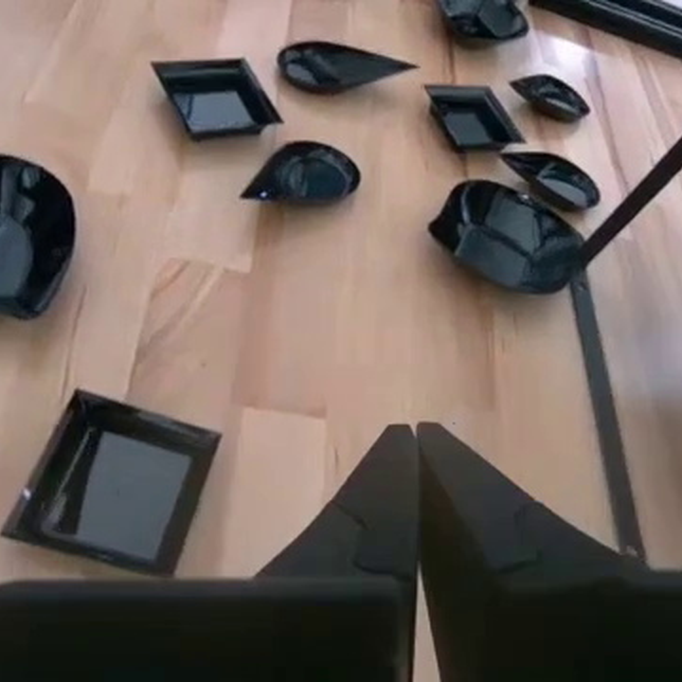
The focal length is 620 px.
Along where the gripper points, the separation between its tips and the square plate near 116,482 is 11.5 centimeters.
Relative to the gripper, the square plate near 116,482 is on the left.
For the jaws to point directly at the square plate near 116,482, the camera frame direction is down.
